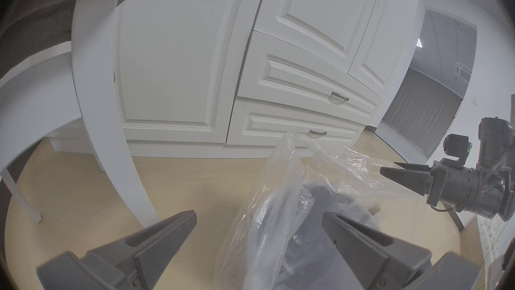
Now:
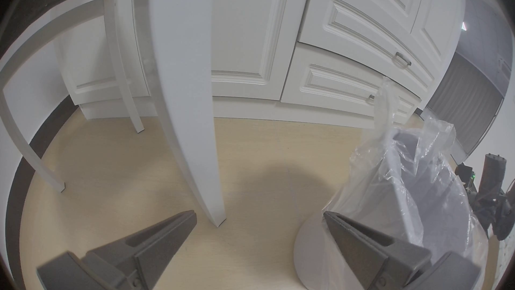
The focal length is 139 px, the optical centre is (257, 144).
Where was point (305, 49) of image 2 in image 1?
[244, 101]
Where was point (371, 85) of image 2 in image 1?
[310, 122]
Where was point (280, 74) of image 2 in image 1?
[223, 122]
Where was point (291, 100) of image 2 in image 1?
[236, 142]
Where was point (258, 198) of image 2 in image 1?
[205, 231]
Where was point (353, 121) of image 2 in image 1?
[298, 152]
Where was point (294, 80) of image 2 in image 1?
[236, 126]
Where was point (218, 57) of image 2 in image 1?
[169, 109]
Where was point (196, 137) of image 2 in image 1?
[141, 209]
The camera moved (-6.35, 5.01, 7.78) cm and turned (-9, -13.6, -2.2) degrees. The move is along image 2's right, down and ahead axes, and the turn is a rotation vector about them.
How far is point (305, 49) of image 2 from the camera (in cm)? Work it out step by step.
Match in image 1: (244, 101)
Lens distortion: too large to triangulate
Depth ≈ 30.3 cm
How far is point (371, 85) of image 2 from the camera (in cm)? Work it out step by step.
Match in image 1: (310, 122)
Lens distortion: too large to triangulate
Depth ≈ 38.7 cm
